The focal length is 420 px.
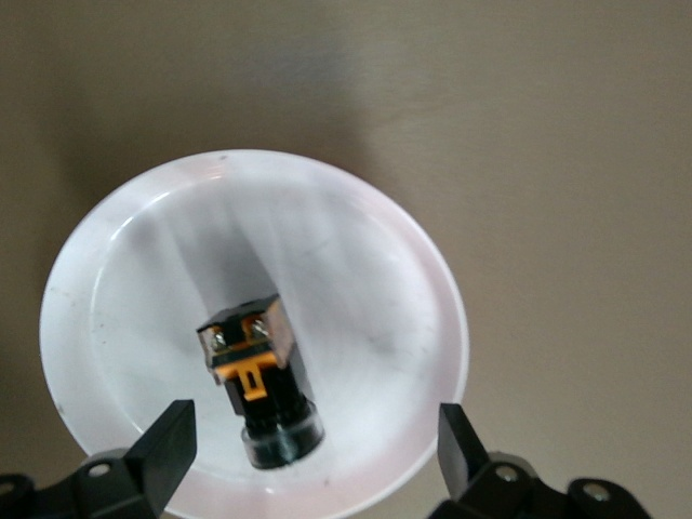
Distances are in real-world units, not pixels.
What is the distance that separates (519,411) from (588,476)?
6.9 cm

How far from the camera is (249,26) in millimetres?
167

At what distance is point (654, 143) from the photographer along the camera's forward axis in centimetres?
18.8

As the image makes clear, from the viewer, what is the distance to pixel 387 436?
0.706 feet

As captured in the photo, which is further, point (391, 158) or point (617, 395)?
point (617, 395)

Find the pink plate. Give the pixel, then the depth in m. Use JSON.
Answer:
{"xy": [378, 271], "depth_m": 0.195}

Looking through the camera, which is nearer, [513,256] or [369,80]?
[369,80]

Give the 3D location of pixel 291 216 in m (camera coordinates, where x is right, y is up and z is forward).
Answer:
(-0.025, 0.020, 0.186)

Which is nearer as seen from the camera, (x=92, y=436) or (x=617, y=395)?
(x=92, y=436)

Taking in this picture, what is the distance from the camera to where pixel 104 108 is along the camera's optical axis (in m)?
0.17

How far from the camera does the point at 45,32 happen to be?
165mm

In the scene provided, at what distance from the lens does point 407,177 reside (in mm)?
187

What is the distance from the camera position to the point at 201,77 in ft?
0.56

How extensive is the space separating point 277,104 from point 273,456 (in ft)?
0.48

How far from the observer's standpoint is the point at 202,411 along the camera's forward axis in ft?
0.69

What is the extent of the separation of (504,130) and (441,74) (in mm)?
37

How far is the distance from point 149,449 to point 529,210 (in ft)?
0.58

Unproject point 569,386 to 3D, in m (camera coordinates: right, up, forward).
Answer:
(0.117, -0.067, 0.221)

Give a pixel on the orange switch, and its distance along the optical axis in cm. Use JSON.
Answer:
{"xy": [257, 378], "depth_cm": 16.8}
